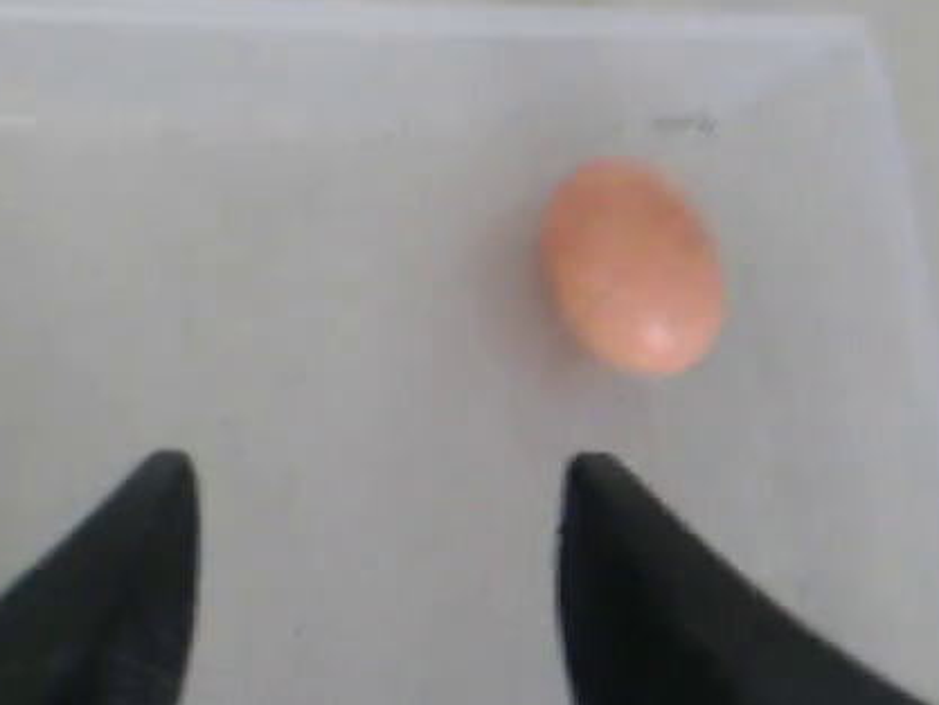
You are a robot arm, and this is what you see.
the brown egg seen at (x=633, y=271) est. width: 0.06 m
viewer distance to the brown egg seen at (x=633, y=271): 0.28 m
